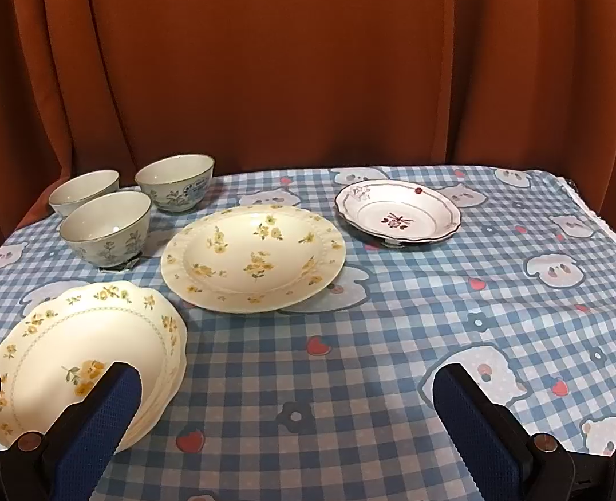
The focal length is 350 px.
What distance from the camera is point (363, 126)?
62.4cm

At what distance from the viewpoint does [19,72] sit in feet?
1.54

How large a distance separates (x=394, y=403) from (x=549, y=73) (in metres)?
0.74

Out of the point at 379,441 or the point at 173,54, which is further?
the point at 173,54

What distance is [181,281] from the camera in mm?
343

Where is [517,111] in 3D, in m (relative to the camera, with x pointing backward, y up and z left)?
(-0.615, 0.299, -0.451)

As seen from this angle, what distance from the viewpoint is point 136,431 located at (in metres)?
0.21

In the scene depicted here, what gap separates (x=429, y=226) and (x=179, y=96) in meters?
0.46

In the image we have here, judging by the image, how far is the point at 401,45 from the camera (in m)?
0.53

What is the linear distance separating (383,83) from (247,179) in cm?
30.7

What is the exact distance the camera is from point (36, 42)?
38.3 cm

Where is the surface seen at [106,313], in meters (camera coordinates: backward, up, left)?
(-0.324, -0.065, 0.211)

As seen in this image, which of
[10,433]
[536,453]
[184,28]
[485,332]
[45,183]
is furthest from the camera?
[45,183]

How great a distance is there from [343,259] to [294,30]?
40.0 cm

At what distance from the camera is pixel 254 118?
59.3cm

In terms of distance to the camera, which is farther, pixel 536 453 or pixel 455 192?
pixel 455 192

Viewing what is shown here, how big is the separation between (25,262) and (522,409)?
67.7cm

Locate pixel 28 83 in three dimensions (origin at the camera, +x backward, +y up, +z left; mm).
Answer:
(-500, 359, 573)

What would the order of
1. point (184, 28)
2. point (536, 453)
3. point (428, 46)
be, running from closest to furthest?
point (536, 453) → point (184, 28) → point (428, 46)

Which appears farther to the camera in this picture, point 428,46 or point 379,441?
point 428,46

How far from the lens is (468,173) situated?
648 millimetres

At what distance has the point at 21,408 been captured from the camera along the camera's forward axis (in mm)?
217

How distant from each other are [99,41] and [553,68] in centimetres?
88.9
